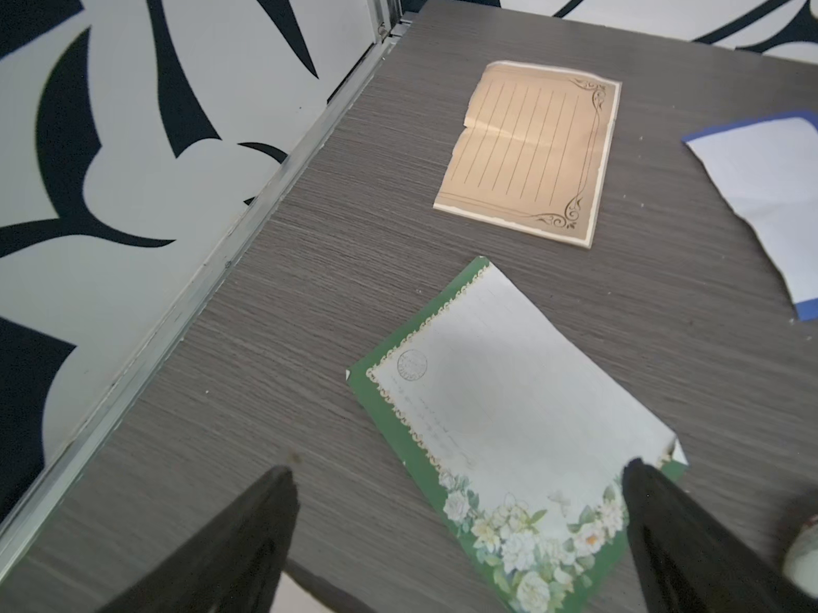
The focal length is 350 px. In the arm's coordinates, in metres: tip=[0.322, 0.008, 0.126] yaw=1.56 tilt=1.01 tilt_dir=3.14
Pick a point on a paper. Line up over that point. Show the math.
Paper: pixel (523, 178)
Going straight down, the gripper lands at: (459, 498)
Error right in the image ≈ 0.057 m
Error up in the image ≈ 0.219 m
Image right, in the arm's axes = (cos(yaw), sin(yaw)) = (cos(1.56), sin(1.56)) = (0.011, 1.000)
Image up, in the arm's axes = (-sin(yaw), cos(yaw)) = (-1.000, 0.011)
Move = error right × image right + error up × image up = 0.057 × (0.011, 1.000) + 0.219 × (-1.000, 0.011) = (-0.218, 0.059) m
Target = tip + move = (0.322, 0.008) + (-0.218, 0.059) = (0.104, 0.067) m
Distance to move = √((-0.218)² + 0.059²) = 0.226 m
Lined up before moving (within 0.02 m)? 0.226 ≥ 0.02, so no
